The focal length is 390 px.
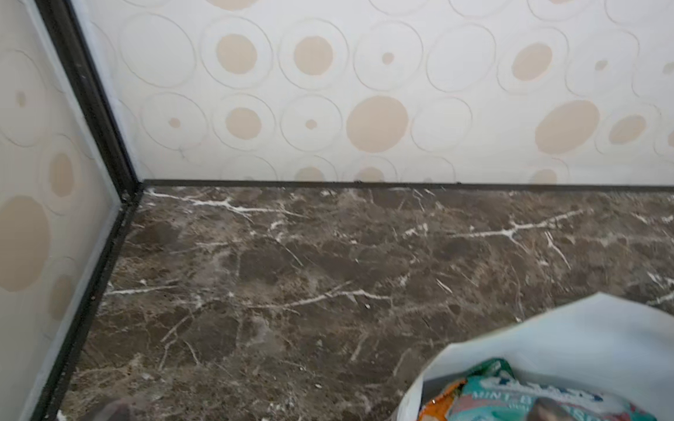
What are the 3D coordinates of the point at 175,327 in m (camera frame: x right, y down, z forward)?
(-0.209, 0.140, 0.506)

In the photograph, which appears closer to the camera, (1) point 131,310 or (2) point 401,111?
(1) point 131,310

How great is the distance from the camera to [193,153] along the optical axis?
67.3 centimetres

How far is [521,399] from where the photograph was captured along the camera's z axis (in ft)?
0.99

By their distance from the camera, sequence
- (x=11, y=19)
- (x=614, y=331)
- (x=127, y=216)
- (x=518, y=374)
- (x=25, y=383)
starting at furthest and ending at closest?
(x=127, y=216), (x=25, y=383), (x=11, y=19), (x=518, y=374), (x=614, y=331)

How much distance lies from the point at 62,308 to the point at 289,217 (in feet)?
1.11

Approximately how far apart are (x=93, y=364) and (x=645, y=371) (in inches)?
21.34

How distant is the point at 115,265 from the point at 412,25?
1.743ft

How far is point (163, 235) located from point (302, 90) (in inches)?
11.84

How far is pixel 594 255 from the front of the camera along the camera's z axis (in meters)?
0.63

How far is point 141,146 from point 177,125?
7.8 centimetres

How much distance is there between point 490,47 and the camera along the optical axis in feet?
1.90

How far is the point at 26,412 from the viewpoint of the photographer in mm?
466

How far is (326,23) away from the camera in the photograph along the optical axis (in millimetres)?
537

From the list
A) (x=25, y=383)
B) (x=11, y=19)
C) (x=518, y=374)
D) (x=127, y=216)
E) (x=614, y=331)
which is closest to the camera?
(x=614, y=331)

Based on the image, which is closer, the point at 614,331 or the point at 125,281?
the point at 614,331

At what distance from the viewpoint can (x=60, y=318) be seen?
1.753ft

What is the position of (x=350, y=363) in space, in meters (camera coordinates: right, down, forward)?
(0.015, 0.176, 0.493)

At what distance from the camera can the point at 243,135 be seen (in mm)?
657

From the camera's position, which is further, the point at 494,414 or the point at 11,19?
the point at 11,19

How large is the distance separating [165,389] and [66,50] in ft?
1.41

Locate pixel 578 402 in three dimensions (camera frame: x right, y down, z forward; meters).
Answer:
(0.172, 0.128, 0.289)

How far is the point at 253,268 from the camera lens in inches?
22.52
